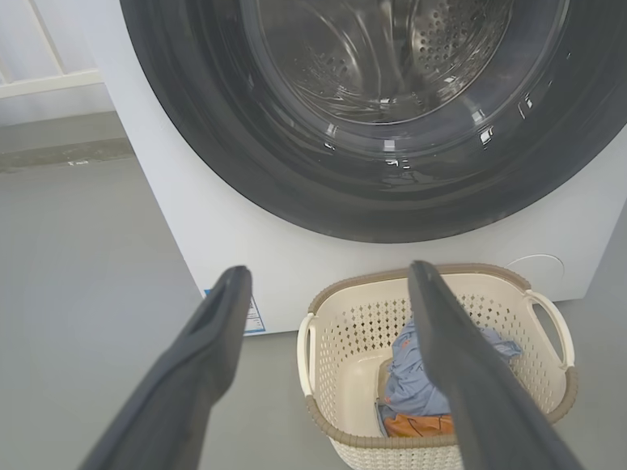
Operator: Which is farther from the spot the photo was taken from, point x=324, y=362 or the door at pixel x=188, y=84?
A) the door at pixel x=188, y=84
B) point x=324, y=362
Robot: B
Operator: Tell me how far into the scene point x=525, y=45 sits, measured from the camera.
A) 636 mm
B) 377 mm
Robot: B
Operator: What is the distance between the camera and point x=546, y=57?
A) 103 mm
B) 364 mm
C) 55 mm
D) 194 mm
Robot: B
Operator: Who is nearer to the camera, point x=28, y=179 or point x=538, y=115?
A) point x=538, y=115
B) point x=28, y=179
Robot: A
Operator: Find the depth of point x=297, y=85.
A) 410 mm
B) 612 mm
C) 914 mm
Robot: A
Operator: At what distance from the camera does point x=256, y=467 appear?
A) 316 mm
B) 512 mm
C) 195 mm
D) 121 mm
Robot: B
